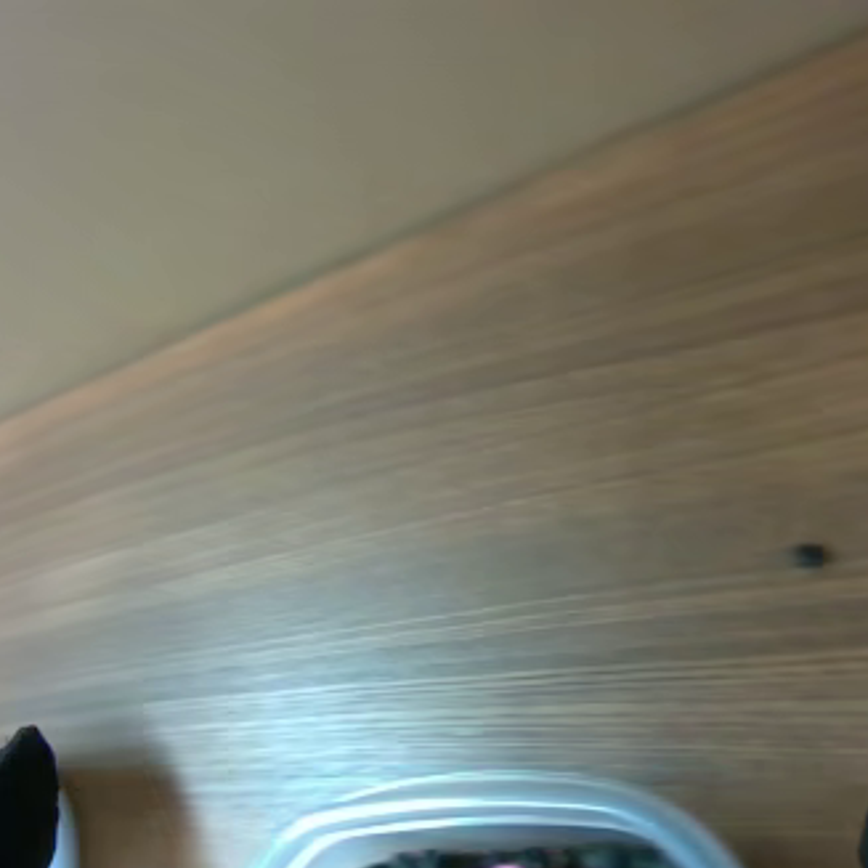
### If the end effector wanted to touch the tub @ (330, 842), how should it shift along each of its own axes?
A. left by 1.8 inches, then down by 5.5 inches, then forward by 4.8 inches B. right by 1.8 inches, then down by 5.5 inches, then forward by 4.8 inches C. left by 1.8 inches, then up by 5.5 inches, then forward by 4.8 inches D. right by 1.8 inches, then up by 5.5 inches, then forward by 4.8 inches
A. left by 1.8 inches, then down by 5.5 inches, then forward by 4.8 inches

